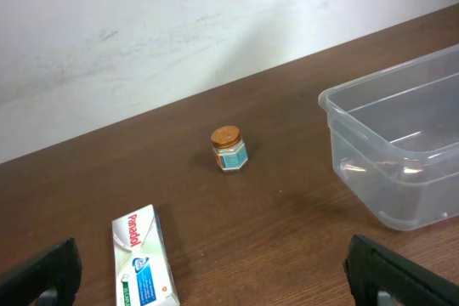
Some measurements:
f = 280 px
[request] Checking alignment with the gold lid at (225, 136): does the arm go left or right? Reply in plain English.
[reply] Measured against the claw, the gold lid at (225, 136) lies right.
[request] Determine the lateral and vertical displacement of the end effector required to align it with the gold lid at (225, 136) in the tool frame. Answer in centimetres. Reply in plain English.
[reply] To line the gripper up with the gold lid at (225, 136) in its own frame, it should move 1.3 cm right and 6.9 cm down.
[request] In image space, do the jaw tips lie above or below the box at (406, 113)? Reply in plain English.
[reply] The jaw tips appear below the box at (406, 113) in the picture.
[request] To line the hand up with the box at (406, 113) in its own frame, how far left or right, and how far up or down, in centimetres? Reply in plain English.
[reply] In the end effector's frame, pointing the fingers straight at the box at (406, 113) calls for a shift of 22.7 cm right and 2.8 cm down.
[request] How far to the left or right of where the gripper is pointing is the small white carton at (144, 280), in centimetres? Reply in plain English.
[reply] The lateral move that lines the hand up with the small white carton at (144, 280) is 6.4 cm left.
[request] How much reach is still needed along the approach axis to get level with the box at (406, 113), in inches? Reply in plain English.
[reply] For the fingertips to be even with the box at (406, 113), the arm must advance 9.6 in.
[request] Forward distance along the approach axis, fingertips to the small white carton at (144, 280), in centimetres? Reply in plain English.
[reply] The along-axis distance from the fingertips to the small white carton at (144, 280) works out to 10.1 cm.
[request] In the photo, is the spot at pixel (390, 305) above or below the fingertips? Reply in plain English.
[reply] The spot at pixel (390, 305) appears below the fingertips in the photo.
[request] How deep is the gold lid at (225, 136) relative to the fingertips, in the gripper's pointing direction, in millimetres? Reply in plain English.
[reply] The forward offset of the gold lid at (225, 136) from the gripper's fingertips along the gripper's pointing direction is 270 mm.
